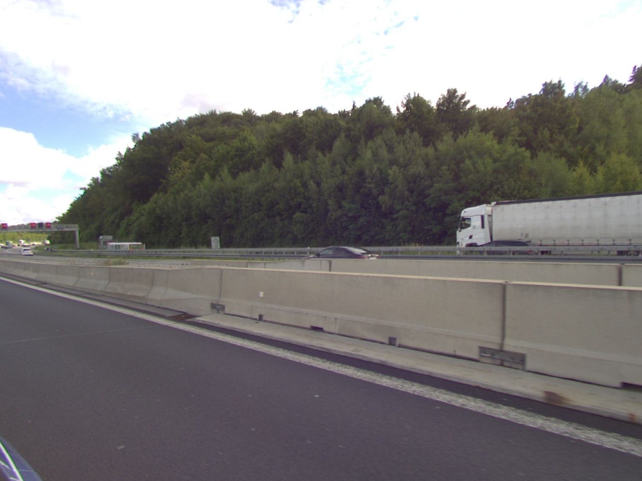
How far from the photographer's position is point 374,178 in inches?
1947

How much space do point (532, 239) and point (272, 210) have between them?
4302 cm

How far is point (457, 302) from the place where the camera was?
5082 millimetres

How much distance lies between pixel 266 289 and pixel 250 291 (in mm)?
529

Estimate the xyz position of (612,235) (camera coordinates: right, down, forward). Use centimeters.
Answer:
(1657, -28, 2333)

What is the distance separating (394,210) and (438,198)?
6.78 meters

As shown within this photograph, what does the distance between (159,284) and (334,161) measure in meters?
50.4

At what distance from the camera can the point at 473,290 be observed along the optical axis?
16.2 ft

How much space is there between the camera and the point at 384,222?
48.3 m

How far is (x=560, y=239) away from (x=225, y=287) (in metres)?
23.5

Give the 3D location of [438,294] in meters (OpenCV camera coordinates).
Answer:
(1.48, 0.67, 5.29)

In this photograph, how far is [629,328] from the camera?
12.6 ft

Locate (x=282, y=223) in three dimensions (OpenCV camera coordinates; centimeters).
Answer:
(-555, -239, 6190)

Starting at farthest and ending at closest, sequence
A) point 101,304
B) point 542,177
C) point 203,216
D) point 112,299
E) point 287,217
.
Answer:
point 203,216
point 287,217
point 542,177
point 112,299
point 101,304

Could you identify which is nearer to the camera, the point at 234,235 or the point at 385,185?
the point at 385,185

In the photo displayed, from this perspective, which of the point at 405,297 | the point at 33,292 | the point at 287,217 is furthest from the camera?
the point at 287,217

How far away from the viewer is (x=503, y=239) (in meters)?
27.9

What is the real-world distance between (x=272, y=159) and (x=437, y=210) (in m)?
40.6

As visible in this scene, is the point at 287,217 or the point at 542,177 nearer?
the point at 542,177

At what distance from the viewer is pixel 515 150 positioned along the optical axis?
4062 cm

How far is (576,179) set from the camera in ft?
124

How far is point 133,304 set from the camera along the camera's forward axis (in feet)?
38.5

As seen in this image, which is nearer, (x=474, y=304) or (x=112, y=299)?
(x=474, y=304)
